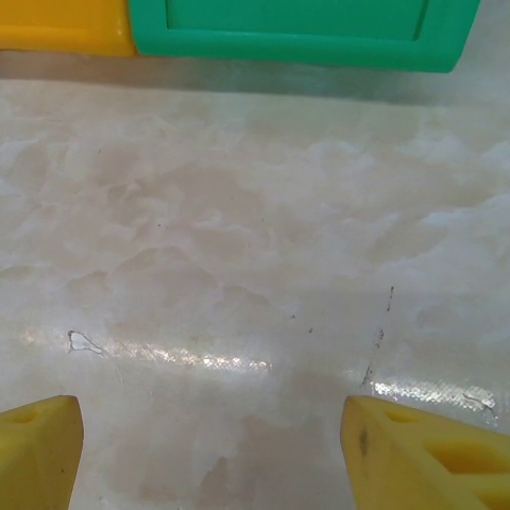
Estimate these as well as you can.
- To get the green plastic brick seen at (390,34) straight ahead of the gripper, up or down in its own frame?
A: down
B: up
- B: up
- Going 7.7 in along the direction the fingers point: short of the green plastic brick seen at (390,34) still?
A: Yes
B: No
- B: No
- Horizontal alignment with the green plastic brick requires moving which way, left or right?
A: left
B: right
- B: right
